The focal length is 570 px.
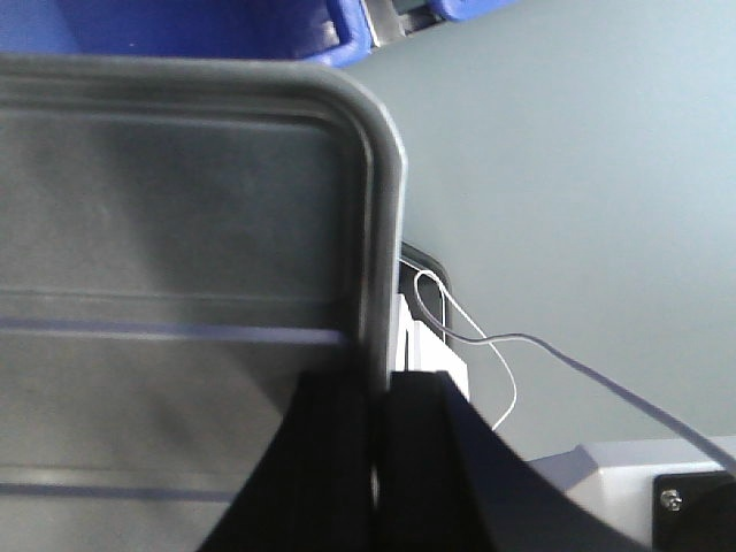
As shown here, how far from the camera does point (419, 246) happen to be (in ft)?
4.074

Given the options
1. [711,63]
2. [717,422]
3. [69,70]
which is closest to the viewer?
[69,70]

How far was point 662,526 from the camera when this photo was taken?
351mm

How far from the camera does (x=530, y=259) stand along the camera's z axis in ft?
3.445

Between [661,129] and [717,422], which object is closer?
[661,129]

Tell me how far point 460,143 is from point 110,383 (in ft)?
3.102

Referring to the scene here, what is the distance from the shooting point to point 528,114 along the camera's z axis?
3.062 feet

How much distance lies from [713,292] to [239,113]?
115.7 centimetres

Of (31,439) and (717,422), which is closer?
(31,439)

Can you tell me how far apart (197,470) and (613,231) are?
0.964m

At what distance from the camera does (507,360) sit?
125.0 centimetres

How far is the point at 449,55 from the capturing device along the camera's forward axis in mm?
977

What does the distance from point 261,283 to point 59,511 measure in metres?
0.077

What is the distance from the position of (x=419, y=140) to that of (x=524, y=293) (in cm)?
35.7

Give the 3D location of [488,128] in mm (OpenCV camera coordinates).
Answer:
(201, -219, 963)

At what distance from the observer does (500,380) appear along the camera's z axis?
4.265 ft

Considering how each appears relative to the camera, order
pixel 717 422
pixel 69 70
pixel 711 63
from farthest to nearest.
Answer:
pixel 717 422
pixel 711 63
pixel 69 70

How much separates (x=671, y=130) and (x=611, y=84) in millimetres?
138

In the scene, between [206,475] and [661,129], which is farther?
[661,129]

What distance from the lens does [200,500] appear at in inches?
5.17

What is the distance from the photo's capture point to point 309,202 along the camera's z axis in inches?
3.99

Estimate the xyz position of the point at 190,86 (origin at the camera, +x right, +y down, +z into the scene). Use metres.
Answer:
(-0.033, -0.032, 0.108)

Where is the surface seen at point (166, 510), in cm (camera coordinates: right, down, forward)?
(-4.6, 5.8, 13.4)
